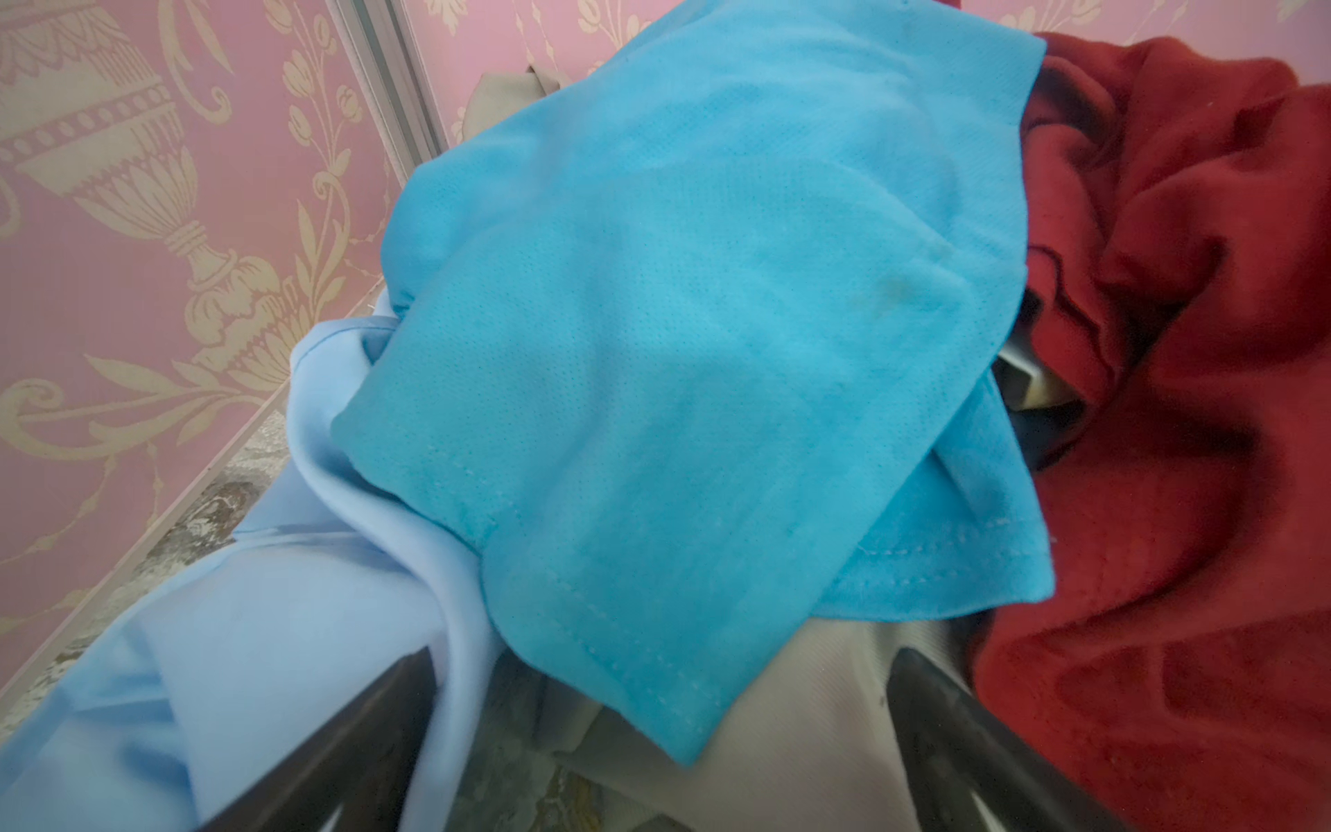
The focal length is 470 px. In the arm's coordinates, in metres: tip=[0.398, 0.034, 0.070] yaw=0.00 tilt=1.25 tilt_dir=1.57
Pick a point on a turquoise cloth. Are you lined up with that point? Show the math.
Turquoise cloth: at (704, 272)
Spot straight below the gripper: (658, 693)
Gap right in the picture: about 0.013 m
Gap up in the picture: about 0.068 m
Picture right, in the arm's axes = (cos(yaw), sin(yaw)) = (cos(0.00), sin(0.00)) = (1.000, 0.000)
Picture up, in the arm's axes = (-sin(yaw), cos(yaw)) = (0.000, 1.000)
Move = gap right * picture right + gap up * picture up = 0.013 * (1.000, 0.000) + 0.068 * (0.000, 1.000) = (0.013, 0.068) m
Goal = tip + move = (0.398, 0.034) + (0.013, 0.068) = (0.411, 0.102) m
Length of the move = sqrt(0.013^2 + 0.068^2) = 0.069 m
Lined up (within 0.02 m)? 0.069 >= 0.02, so no
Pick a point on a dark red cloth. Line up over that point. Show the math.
Dark red cloth: at (1162, 677)
Spot straight below the gripper: (658, 693)
Gap right in the picture: about 0.126 m
Gap up in the picture: about 0.005 m
Picture right, in the arm's axes = (cos(yaw), sin(yaw)) = (cos(0.00), sin(0.00)) = (1.000, 0.000)
Picture up, in the arm's axes = (-sin(yaw), cos(yaw)) = (0.000, 1.000)
Move = gap right * picture right + gap up * picture up = 0.126 * (1.000, 0.000) + 0.005 * (0.000, 1.000) = (0.126, 0.005) m
Goal = tip + move = (0.398, 0.034) + (0.126, 0.005) = (0.524, 0.039) m
Length of the move = sqrt(0.126^2 + 0.005^2) = 0.126 m
Lined up to begin with (within 0.02 m)? 0.126 >= 0.02, so no
